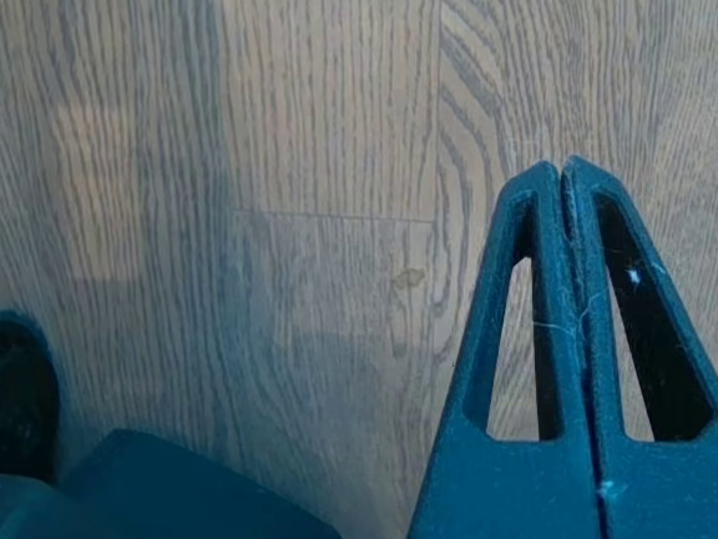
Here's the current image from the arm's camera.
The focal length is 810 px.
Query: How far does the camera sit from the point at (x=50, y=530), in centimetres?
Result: Looks like 39 centimetres.
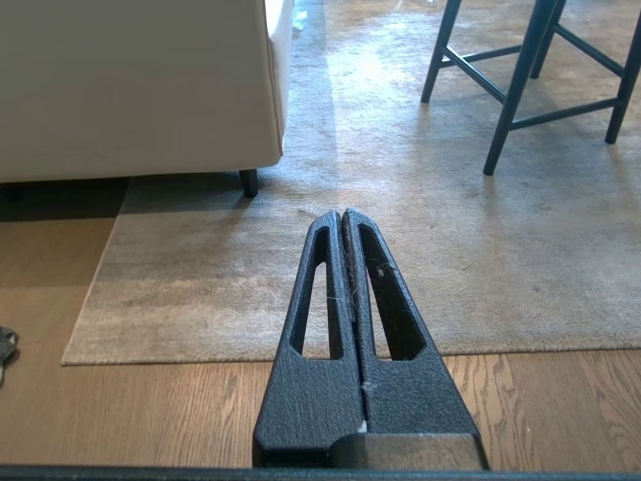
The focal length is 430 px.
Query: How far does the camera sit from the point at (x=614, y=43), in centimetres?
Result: Looks like 156 centimetres.
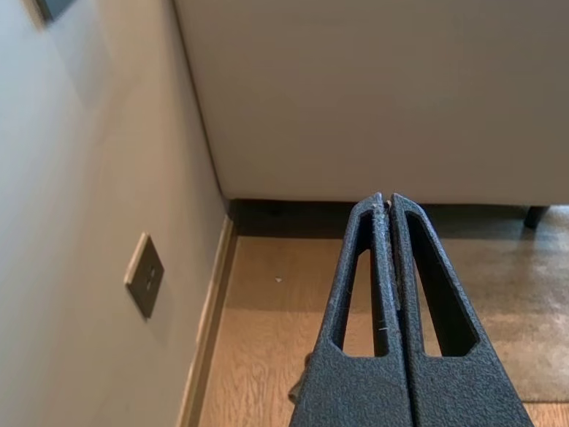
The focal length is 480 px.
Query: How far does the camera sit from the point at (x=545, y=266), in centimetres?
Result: Looks like 105 centimetres.
